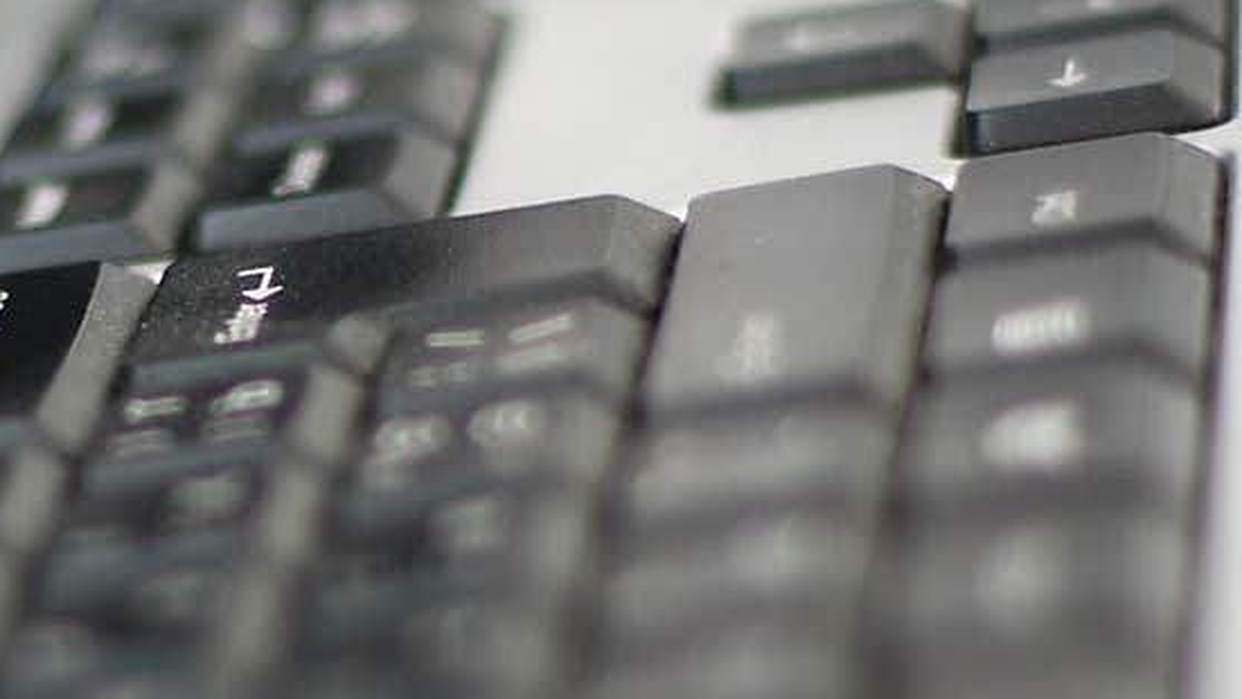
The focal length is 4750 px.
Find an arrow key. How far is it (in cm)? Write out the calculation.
Pixel: (1092, 91)
Opposite edges: (968, 107), (1227, 73)
Size in the image = √((1227 − 968)² + (107 − 73)²) = 261 px
Physical size ≈ 1.7 cm
Distance from the camera = focal length × physical size / size in the image = 4750 × 1.7 / 261 = 30.9 cm
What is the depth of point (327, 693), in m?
0.255
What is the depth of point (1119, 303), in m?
0.278
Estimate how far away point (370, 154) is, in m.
0.329
